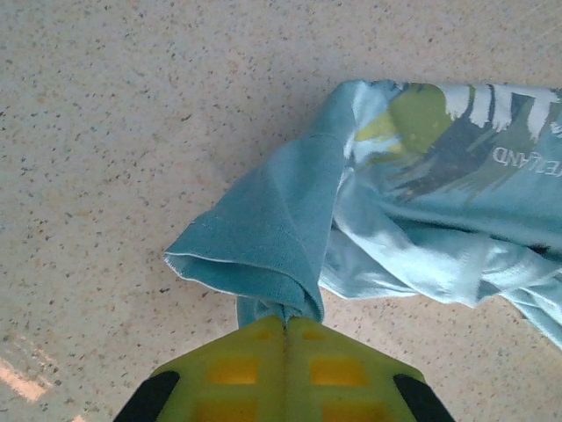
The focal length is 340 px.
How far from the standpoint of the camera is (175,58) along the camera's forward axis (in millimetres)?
244

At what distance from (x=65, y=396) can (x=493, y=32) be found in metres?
0.47

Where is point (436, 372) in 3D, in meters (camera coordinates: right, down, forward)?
(0.127, 0.132, 0.276)

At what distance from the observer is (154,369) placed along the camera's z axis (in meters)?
0.21

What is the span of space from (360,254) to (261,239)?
5.51 inches

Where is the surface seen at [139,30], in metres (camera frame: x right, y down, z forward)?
(-0.100, -0.127, 0.239)

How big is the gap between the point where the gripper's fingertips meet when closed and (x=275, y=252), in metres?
0.04

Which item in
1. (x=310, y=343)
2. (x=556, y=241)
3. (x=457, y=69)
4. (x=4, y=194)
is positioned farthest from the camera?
(x=457, y=69)

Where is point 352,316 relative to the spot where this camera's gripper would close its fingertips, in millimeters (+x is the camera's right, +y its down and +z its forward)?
(53, 46, 167)

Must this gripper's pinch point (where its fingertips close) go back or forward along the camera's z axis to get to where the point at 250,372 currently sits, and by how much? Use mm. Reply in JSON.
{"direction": "back", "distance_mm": 22}

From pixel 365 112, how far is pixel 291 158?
100mm

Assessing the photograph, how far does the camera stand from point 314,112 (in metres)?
0.27

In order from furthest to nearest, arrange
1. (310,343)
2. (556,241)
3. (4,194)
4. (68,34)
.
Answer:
(556,241), (68,34), (4,194), (310,343)

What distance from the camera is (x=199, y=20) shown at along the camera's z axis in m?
0.25

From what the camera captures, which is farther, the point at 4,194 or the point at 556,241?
the point at 556,241

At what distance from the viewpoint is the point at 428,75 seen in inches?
12.35

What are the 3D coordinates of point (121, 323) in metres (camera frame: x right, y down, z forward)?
(-0.100, 0.071, 0.213)

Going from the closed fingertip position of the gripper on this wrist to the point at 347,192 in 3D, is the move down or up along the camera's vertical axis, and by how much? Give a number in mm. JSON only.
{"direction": "up", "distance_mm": 48}

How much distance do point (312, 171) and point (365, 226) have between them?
7.5 centimetres

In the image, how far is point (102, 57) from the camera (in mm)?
229

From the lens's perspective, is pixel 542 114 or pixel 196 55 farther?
pixel 542 114

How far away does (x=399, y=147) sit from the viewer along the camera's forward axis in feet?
0.91

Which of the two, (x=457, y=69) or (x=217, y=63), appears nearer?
(x=217, y=63)

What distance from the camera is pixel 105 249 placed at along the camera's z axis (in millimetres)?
215

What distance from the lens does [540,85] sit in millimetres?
358

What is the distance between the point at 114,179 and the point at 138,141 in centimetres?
3.0
